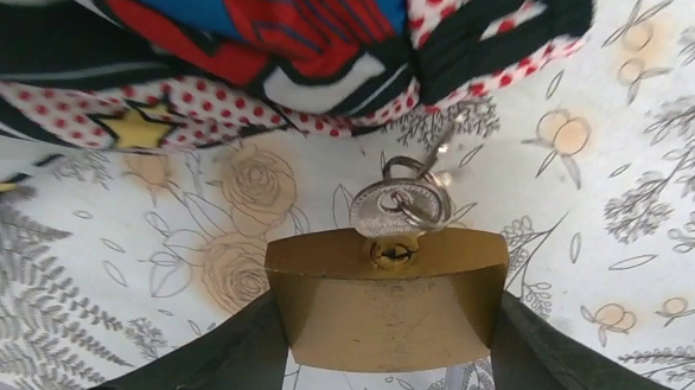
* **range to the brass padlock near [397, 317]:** 4.7 inches
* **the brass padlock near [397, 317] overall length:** 2.2 inches
